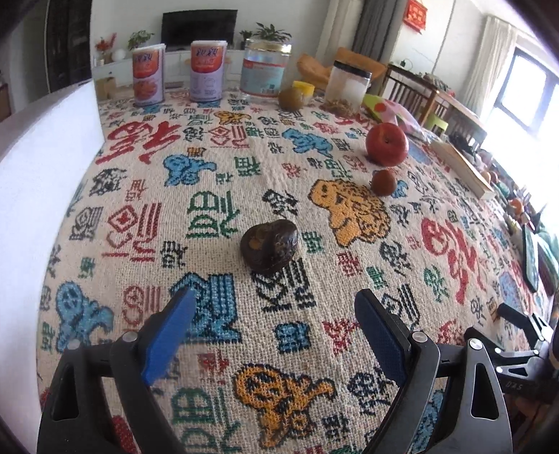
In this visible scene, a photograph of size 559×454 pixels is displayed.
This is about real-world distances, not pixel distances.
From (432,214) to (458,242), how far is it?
2.27 inches

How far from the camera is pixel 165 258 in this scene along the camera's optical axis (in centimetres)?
14.7

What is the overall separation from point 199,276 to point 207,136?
0.200 m

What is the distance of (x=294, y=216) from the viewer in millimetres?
199

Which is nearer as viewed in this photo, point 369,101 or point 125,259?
point 125,259

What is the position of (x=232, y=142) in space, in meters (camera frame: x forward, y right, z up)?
(0.264, -0.059, 0.108)

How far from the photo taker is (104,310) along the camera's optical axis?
0.359 feet

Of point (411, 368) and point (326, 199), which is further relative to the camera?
point (326, 199)

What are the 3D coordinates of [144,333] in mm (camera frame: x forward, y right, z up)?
(66, -52, -41)

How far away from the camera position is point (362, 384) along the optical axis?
113mm

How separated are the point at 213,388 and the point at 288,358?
0.164 feet

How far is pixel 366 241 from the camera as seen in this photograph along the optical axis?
19.7 centimetres

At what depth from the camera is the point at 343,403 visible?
10.3 cm

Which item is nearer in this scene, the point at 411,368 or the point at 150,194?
the point at 411,368

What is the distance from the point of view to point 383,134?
0.894 ft

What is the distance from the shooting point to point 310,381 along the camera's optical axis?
0.112 meters

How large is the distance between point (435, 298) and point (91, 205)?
0.348m

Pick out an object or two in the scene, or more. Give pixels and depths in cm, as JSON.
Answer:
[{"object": "large red apple", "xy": [387, 143], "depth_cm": 27.2}, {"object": "small reddish-brown fruit", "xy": [382, 182], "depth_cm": 23.8}, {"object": "greenish-brown round fruit", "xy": [290, 98], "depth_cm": 35.2}]
